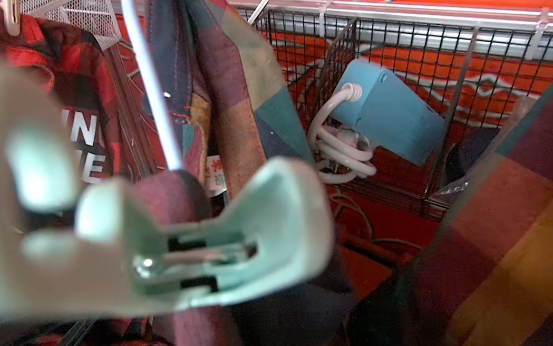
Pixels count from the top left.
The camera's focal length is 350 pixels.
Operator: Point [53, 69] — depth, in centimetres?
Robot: 34.5 centimetres
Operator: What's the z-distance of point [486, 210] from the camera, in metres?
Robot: 0.238 metres
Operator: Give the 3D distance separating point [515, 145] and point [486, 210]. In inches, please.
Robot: 1.6 inches
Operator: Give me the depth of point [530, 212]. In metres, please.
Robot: 0.220 metres
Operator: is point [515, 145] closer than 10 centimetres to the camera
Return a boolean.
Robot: false
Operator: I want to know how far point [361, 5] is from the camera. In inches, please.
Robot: 15.8 inches
